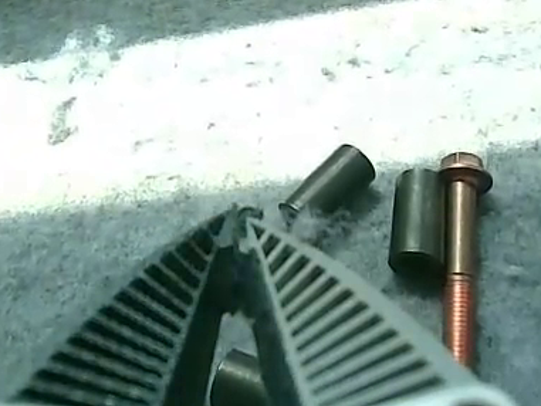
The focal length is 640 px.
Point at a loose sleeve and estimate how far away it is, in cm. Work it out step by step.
Location: (330, 180)
Edge pixels: (312, 174), (341, 204)
Apparent size = √((341 - 312)² + (204 - 174)²) = 42 px
Actual size ≈ 1.5 cm
Depth = focal length · actual size / apparent size = 640 · 1.5 / 42 = 22.9 cm
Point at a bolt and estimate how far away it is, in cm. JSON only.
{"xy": [460, 254], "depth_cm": 20.8}
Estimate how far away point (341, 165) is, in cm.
23.0
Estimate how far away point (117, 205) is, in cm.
24.9
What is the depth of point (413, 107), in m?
0.265
